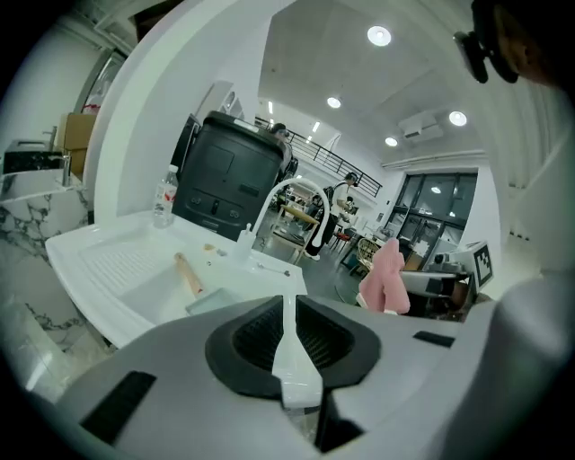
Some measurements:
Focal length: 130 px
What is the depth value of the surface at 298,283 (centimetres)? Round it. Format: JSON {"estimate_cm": 52}
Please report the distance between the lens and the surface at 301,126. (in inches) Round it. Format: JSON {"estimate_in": 196}
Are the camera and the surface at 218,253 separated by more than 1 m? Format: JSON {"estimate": false}
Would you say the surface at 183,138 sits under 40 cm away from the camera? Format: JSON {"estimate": false}
